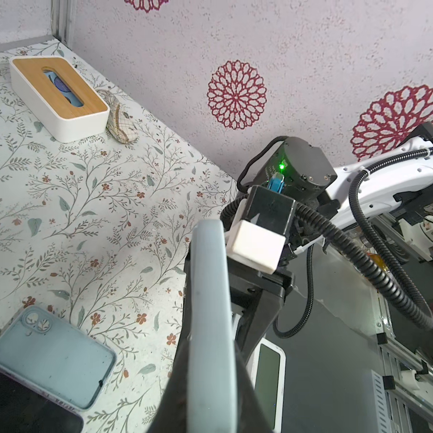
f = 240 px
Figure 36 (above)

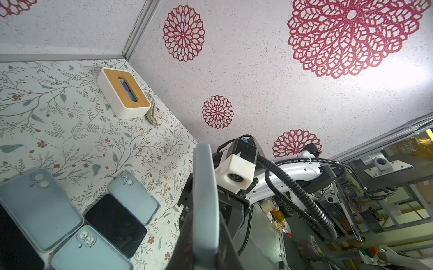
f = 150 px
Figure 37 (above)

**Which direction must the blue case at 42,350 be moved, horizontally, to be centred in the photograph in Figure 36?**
Right

